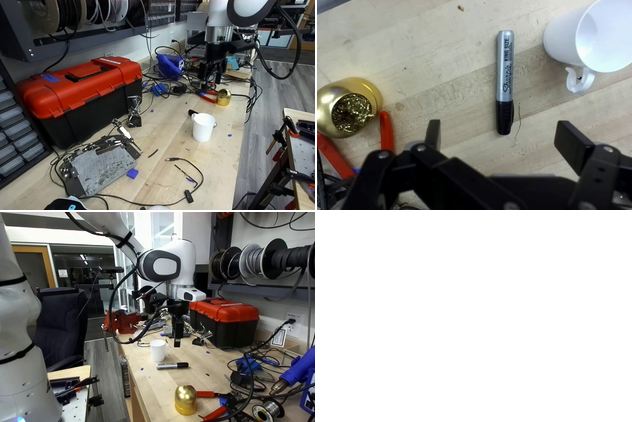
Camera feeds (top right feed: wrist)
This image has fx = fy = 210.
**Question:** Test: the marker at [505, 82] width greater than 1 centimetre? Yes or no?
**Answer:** Yes

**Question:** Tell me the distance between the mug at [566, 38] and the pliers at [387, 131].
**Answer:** 24.7 centimetres

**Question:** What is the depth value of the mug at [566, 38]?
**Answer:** 22.2 centimetres

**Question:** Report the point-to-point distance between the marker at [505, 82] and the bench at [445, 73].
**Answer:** 8.1 centimetres

